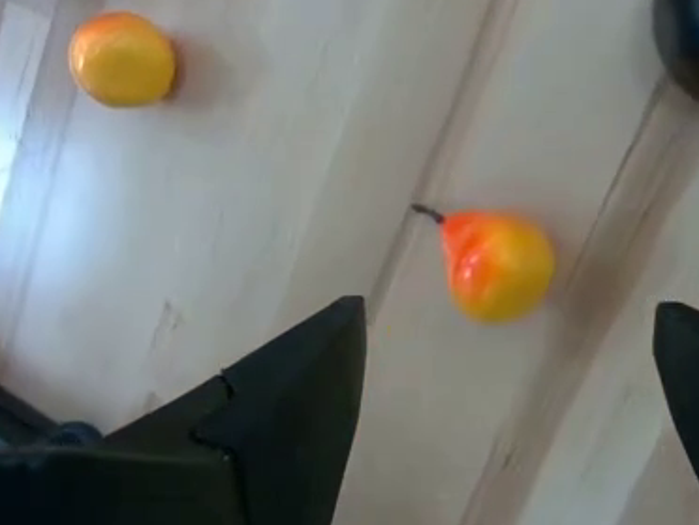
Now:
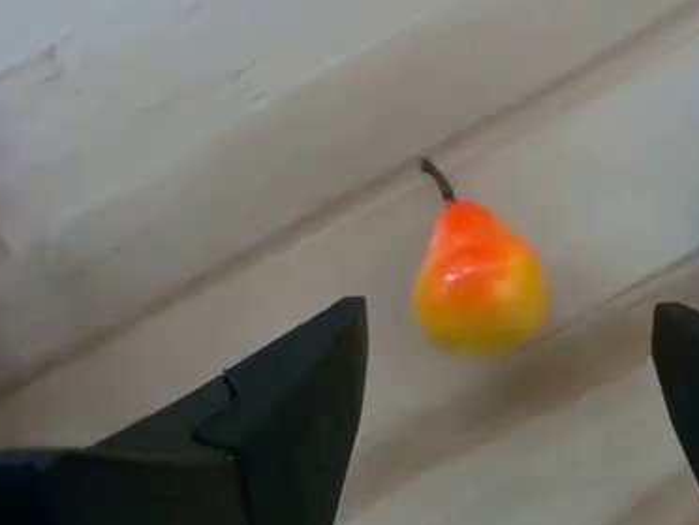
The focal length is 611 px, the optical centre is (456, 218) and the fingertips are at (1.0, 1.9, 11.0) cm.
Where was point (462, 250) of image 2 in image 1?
[464, 247]
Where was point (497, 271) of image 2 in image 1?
[491, 249]
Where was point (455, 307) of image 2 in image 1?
[481, 289]
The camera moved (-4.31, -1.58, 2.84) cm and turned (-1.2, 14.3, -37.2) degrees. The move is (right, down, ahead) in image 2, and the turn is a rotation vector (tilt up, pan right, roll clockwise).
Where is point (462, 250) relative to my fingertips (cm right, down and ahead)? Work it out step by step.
Same point in image 1: (464, 247)
Lens distortion: small
Without the rotation = (464, 247) rotated by (1.2, -14.3, 37.2) degrees = (304, 186)
Shift in x = 304 − 462 = -158 px
Pixels from centre = 304 − 456 = -152 px
Depth = (focal length × move right − pixels from centre × move ahead) / shift = (611 × (-4.31) − (-152) × 2.84) / (-158) = (-2633.41 − (-431.68)) / (-158) = -2201.73 / (-158) = 13.9 cm
Right of the camera = (x − centre x) × depth / focal length = (462 − 456) × 13.9 / 611 = 0.1 cm
Down from the camera = (y − centre y) × depth / focal length = (250 − 218) × 13.9 / 611 = 0.7 cm
From the fingertips = (right, down, depth) − fingertips = (0.1, 0.7, 13.9) − (1.0, 1.9, 11.0) = (-0.9, -1.2, 2.9) cm
Would closing now pinch that exact spot? no
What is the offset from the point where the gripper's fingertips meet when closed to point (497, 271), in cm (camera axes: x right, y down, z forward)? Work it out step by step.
Same point in image 1: (491, 249)
Lens distortion: small
Without the rotation = (491, 249) rotated by (1.2, -14.3, 37.2) degrees = (325, 204)
Shift in x = 325 − 497 = -172 px
Pixels from centre = 325 − 456 = -131 px
Depth = (focal length × move right − pixels from centre × move ahead) / shift = (611 × (-4.31) − (-131) × 2.84) / (-172) = (-2633.41 − (-372.04)) / (-172) = -2261.37 / (-172) = 13.1 cm
Right of the camera = (x − centre x) × depth / focal length = (497 − 456) × 13.1 / 611 = 0.9 cm
Down from the camera = (y − centre y) × depth / focal length = (271 − 218) × 13.1 / 611 = 1.1 cm
From the fingertips = (right, down, depth) − fingertips = (0.9, 1.1, 13.1) − (1.0, 1.9, 11.0) = (-0.1, -0.8, 2.1) cm
Would closing now pinch that exact spot? no
